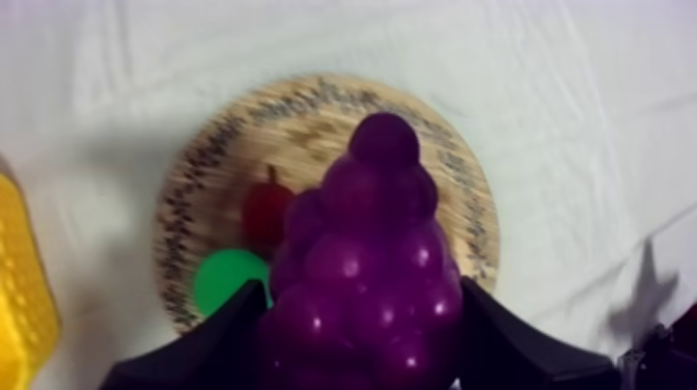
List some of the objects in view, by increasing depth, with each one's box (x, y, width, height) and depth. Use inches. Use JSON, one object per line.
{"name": "yellow plastic corn", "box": [0, 174, 60, 216], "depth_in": 9.2}
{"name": "green ball", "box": [193, 249, 79, 67], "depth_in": 11.5}
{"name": "small red fruit", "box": [242, 165, 53, 92], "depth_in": 12.2}
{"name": "round wooden plate", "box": [154, 75, 345, 257], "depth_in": 13.7}

